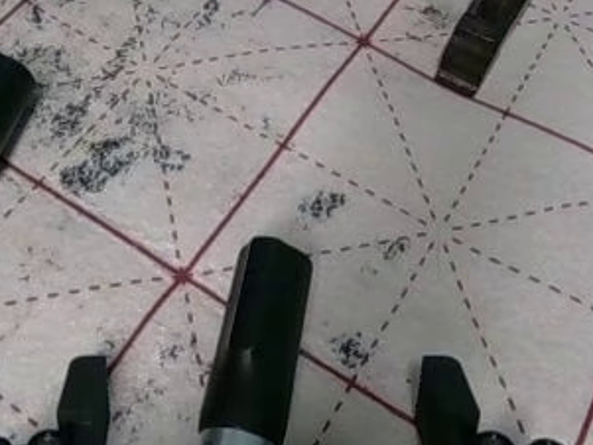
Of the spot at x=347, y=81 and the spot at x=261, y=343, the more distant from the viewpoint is the spot at x=347, y=81.
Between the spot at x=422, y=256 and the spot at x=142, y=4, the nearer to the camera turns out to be the spot at x=422, y=256.
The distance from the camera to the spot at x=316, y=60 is 0.241 meters.
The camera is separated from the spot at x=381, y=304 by 0.201 meters.
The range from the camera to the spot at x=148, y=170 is 0.215 meters.
